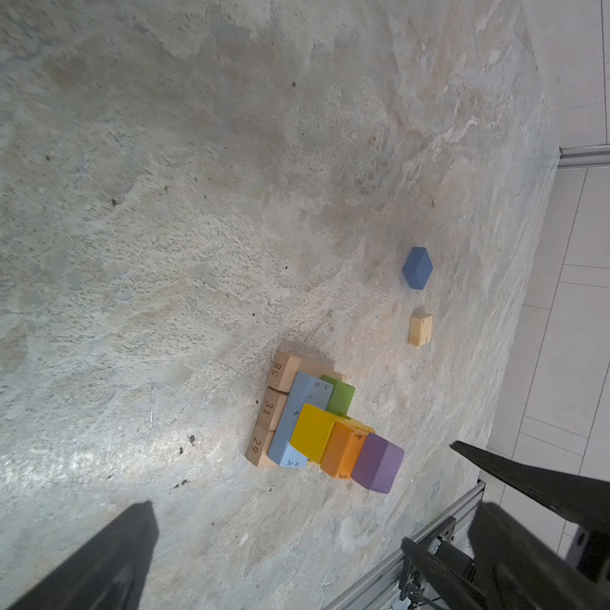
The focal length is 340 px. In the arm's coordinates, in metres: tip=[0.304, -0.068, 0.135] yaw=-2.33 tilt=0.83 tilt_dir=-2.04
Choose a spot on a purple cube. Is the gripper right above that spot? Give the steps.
Purple cube: pixel (380, 458)
Going straight down, the gripper lands at: (132, 385)
Offset right in the picture ≈ 0.105 m
Offset up in the picture ≈ -0.054 m
Picture right, in the arm's axes = (cos(yaw), sin(yaw)) = (cos(-2.33), sin(-2.33)) = (-0.688, -0.725)
Picture up, in the arm's axes = (-sin(yaw), cos(yaw)) = (0.725, -0.688)
Move = offset right * picture right + offset up * picture up = 0.105 * (-0.688, -0.725) + (-0.054) * (0.725, -0.688) = (-0.111, -0.039) m
New position = tip + move = (0.304, -0.068) + (-0.111, -0.039) = (0.193, -0.107) m
Length of the move = sqrt((-0.111)^2 + (-0.039)^2) = 0.118 m
Lined up (within 0.02 m)? 0.118 >= 0.02, so no
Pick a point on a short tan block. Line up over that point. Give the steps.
Short tan block: pixel (275, 399)
Going straight down, the gripper lands at: (132, 385)
Offset right in the picture ≈ 0.087 m
Offset up in the picture ≈ -0.035 m
Picture right, in the arm's axes = (cos(yaw), sin(yaw)) = (cos(-2.33), sin(-2.33)) = (-0.688, -0.725)
Picture up, in the arm's axes = (-sin(yaw), cos(yaw)) = (0.725, -0.688)
Move = offset right * picture right + offset up * picture up = 0.087 * (-0.688, -0.725) + (-0.035) * (0.725, -0.688) = (-0.085, -0.039) m
New position = tip + move = (0.304, -0.068) + (-0.085, -0.039) = (0.219, -0.107) m
Length of the move = sqrt((-0.085)^2 + (-0.039)^2) = 0.094 m
Lined up before the move (within 0.02 m)? 0.094 >= 0.02, so no
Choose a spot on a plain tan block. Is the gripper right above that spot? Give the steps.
Plain tan block: pixel (262, 437)
Going straight down, the gripper lands at: (132, 385)
Offset right in the picture ≈ 0.076 m
Offset up in the picture ≈ -0.059 m
Picture right, in the arm's axes = (cos(yaw), sin(yaw)) = (cos(-2.33), sin(-2.33)) = (-0.688, -0.725)
Picture up, in the arm's axes = (-sin(yaw), cos(yaw)) = (0.725, -0.688)
Move = offset right * picture right + offset up * picture up = 0.076 * (-0.688, -0.725) + (-0.059) * (0.725, -0.688) = (-0.095, -0.015) m
New position = tip + move = (0.304, -0.068) + (-0.095, -0.015) = (0.209, -0.083) m
Length of the move = sqrt((-0.095)^2 + (-0.015)^2) = 0.096 m
Lined up (within 0.02 m)? 0.096 >= 0.02, so no
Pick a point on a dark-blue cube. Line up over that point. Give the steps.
Dark-blue cube: pixel (418, 268)
Going straight down, the gripper lands at: (132, 385)
Offset right in the picture ≈ 0.272 m
Offset up in the picture ≈ 0.037 m
Picture right, in the arm's axes = (cos(yaw), sin(yaw)) = (cos(-2.33), sin(-2.33)) = (-0.688, -0.725)
Picture up, in the arm's axes = (-sin(yaw), cos(yaw)) = (0.725, -0.688)
Move = offset right * picture right + offset up * picture up = 0.272 * (-0.688, -0.725) + 0.037 * (0.725, -0.688) = (-0.160, -0.223) m
New position = tip + move = (0.304, -0.068) + (-0.160, -0.223) = (0.144, -0.291) m
Length of the move = sqrt((-0.160)^2 + (-0.223)^2) = 0.274 m
Lined up before the move (within 0.02 m)? 0.274 >= 0.02, so no
